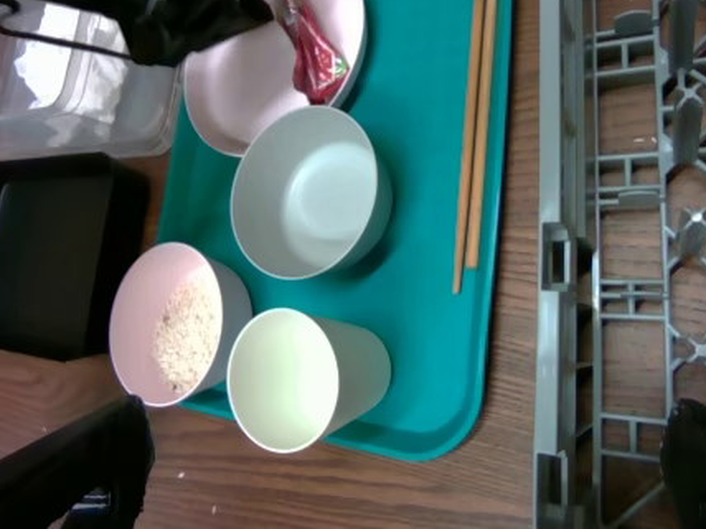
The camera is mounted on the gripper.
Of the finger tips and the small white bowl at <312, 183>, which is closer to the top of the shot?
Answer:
the small white bowl at <312, 183>
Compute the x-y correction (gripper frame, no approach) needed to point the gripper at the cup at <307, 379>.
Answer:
left 57 mm, then down 136 mm
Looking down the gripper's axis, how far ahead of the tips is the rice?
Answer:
about 290 mm
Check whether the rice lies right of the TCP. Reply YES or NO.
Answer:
NO
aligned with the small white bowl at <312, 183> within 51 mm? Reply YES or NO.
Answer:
NO
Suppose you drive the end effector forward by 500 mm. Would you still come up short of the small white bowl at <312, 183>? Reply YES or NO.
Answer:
NO
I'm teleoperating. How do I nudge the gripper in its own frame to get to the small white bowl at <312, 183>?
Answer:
left 72 mm, then down 67 mm, then forward 315 mm
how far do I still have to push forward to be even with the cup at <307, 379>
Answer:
about 173 mm
